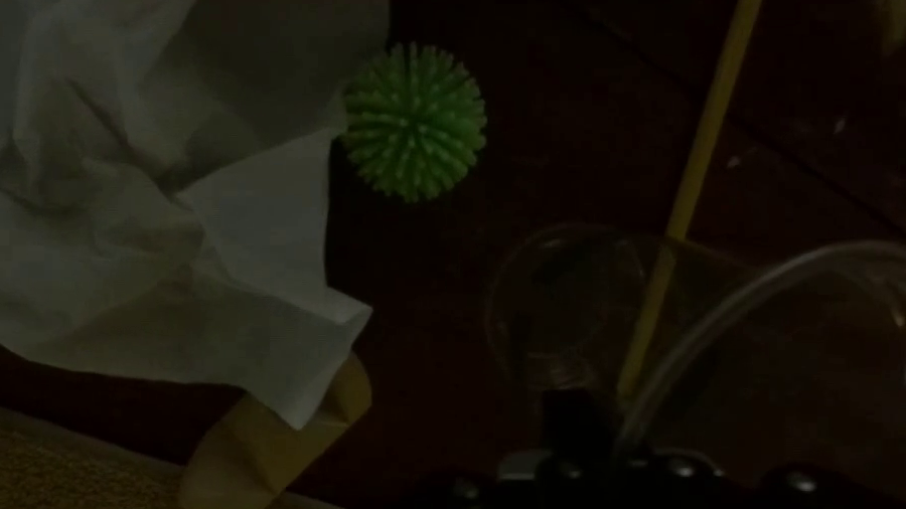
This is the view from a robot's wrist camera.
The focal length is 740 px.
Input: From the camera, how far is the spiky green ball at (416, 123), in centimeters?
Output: 18
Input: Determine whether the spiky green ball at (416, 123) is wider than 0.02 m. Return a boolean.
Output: True
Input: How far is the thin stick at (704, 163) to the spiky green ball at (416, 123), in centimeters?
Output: 11
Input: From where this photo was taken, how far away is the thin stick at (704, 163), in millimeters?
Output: 239
